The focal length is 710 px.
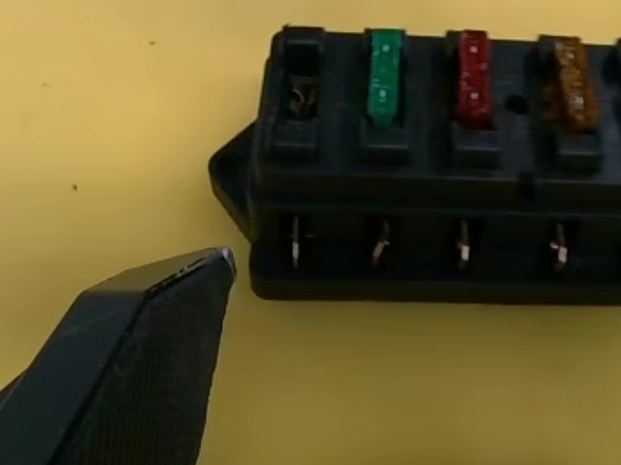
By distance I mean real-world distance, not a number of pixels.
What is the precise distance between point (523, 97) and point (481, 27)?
49 millimetres

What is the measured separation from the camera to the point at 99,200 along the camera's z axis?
5.82 inches

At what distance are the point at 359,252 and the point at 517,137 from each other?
0.117ft

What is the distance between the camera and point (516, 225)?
0.403 feet

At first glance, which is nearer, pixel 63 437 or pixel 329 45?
pixel 63 437

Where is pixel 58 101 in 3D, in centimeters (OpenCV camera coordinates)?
(-5.6, -2.9, 16.3)

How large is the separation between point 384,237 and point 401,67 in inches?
1.24

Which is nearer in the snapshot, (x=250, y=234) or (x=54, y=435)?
(x=54, y=435)

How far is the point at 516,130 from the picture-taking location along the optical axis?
4.80 inches

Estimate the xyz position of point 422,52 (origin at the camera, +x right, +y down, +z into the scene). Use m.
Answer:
(0.022, -0.035, 0.134)

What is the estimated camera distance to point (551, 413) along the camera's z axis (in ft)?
0.372

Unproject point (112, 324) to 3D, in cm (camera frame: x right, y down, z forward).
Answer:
(-1.9, 0.9, 7.3)

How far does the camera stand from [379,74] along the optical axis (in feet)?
0.409

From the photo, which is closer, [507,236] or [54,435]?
[54,435]

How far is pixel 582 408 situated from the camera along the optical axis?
11.3cm

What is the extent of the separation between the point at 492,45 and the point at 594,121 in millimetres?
27

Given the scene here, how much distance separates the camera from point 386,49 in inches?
5.06

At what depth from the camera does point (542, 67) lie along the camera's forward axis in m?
0.128

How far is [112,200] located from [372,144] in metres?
0.059

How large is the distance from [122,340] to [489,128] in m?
0.074

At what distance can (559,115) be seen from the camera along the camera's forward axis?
12.0 centimetres
